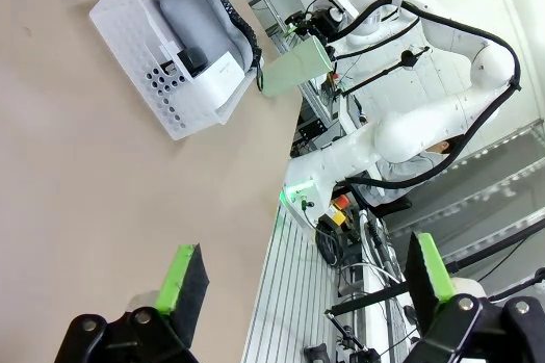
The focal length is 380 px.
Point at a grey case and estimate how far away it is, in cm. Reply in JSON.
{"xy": [195, 19], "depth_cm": 56.7}
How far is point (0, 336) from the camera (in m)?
0.173
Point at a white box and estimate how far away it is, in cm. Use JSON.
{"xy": [219, 77], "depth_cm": 48.3}
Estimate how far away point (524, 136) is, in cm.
356.8
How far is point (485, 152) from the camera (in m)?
3.752
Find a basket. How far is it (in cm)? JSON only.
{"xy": [153, 77], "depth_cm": 42.0}
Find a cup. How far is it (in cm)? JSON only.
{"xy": [297, 66], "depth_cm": 82.3}
